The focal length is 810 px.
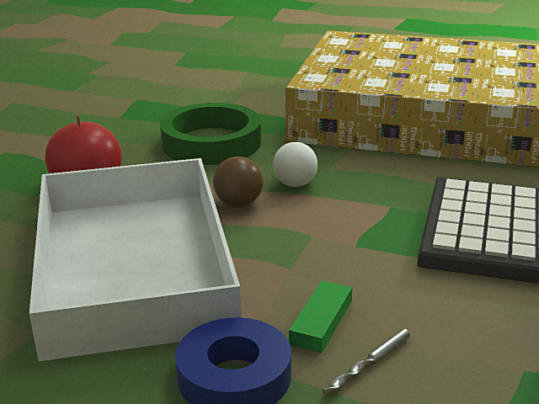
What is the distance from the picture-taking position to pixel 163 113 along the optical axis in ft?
2.90

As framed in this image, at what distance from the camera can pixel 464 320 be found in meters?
0.55

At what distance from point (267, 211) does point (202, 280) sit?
11.7 cm

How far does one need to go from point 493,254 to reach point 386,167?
187mm

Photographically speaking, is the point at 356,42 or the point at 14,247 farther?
the point at 356,42

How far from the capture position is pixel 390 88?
0.78 meters

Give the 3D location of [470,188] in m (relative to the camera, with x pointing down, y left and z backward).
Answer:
(-0.011, -0.169, -0.683)

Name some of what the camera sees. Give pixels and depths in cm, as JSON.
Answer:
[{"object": "block", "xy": [320, 316], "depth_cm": 53.8}]

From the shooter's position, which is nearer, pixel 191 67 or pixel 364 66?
pixel 364 66

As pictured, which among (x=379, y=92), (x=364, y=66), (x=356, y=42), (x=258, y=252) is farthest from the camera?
(x=356, y=42)

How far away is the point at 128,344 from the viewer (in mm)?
530

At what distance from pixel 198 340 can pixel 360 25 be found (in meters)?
0.76

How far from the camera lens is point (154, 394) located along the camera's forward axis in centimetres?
49.3

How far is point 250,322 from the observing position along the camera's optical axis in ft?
1.71

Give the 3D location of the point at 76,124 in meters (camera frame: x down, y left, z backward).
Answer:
(-0.068, 0.168, -0.708)

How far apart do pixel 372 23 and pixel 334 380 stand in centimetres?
77.9

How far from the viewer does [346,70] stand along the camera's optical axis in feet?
2.71

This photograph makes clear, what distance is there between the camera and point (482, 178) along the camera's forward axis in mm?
736
